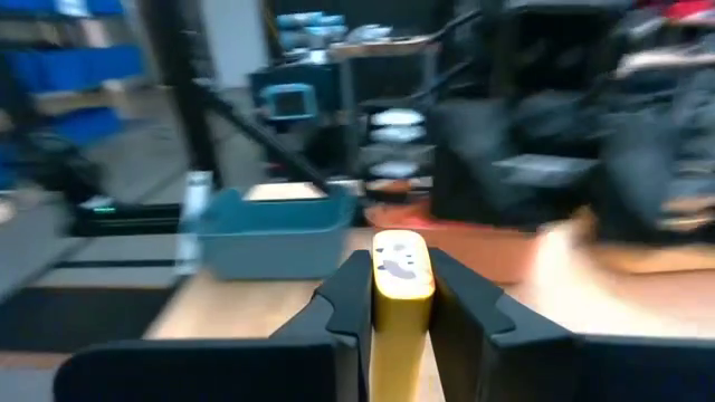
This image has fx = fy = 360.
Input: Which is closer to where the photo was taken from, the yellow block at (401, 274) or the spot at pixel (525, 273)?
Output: the yellow block at (401, 274)
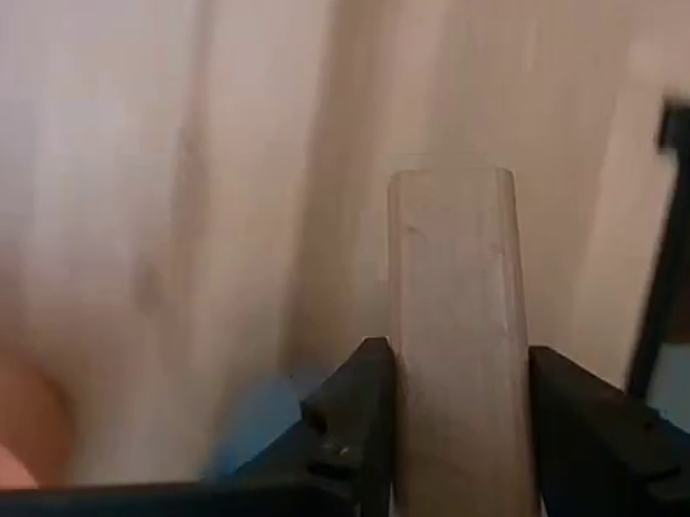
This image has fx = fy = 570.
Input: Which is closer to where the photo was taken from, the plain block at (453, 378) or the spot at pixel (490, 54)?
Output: the plain block at (453, 378)
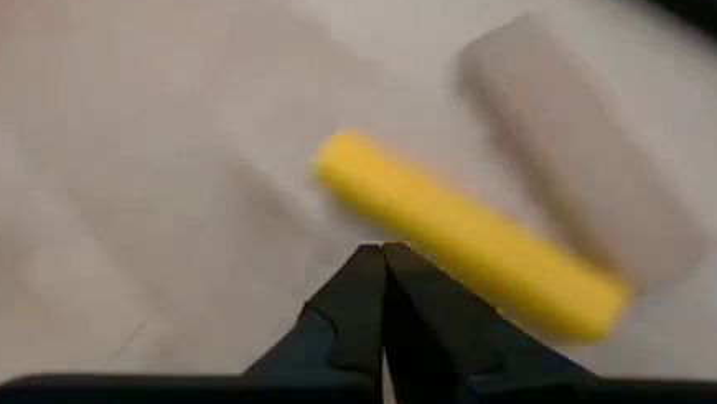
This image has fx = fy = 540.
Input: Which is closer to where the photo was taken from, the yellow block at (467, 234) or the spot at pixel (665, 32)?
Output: the yellow block at (467, 234)
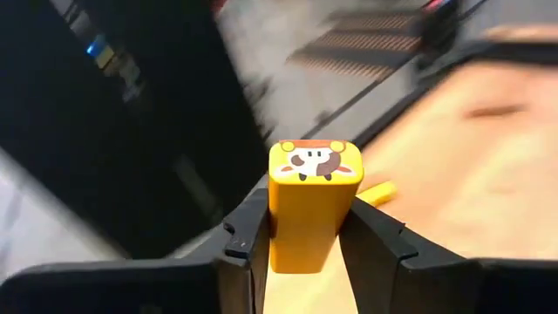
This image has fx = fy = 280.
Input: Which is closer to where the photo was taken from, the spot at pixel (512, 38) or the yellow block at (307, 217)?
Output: the yellow block at (307, 217)
